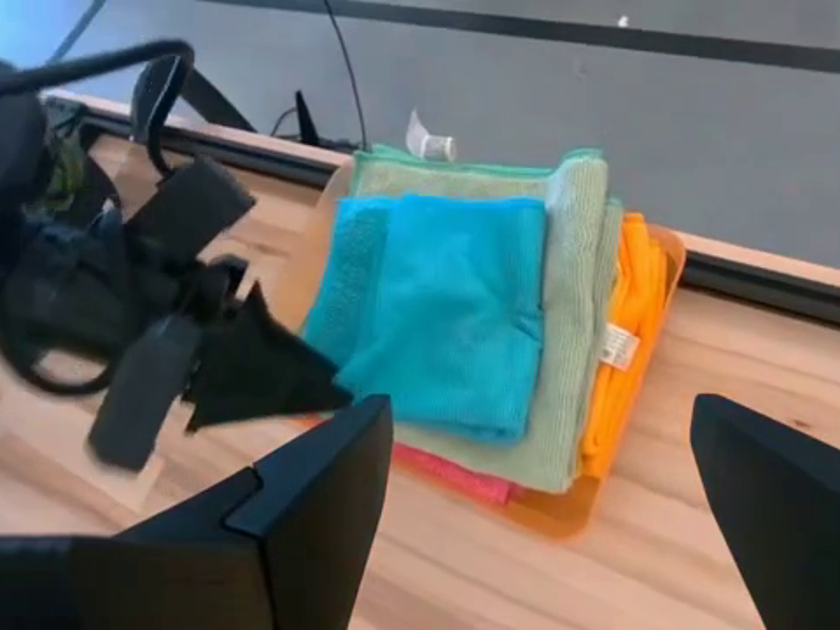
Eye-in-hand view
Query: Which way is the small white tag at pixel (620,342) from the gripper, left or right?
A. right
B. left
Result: A
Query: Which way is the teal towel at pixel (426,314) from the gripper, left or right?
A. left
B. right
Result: A
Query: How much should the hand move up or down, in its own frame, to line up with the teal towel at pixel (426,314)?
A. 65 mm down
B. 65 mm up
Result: A
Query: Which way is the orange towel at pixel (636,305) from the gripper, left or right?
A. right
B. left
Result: A
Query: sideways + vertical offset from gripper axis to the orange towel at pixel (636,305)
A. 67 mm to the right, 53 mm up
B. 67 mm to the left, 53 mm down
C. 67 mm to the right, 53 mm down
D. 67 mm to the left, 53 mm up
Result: C
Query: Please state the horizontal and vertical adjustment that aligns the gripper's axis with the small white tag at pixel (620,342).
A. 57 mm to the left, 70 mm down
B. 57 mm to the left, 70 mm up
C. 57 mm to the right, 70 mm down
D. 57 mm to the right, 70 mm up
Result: C
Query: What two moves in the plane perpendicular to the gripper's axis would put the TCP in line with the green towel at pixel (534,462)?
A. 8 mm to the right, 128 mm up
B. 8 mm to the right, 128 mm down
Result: B
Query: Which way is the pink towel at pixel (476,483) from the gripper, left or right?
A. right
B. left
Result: B
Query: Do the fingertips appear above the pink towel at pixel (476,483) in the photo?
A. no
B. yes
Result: B
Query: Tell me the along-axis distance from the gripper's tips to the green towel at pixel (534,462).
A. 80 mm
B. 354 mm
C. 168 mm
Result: C
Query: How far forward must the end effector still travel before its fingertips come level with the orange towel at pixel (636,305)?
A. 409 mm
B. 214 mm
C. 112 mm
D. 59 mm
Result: B
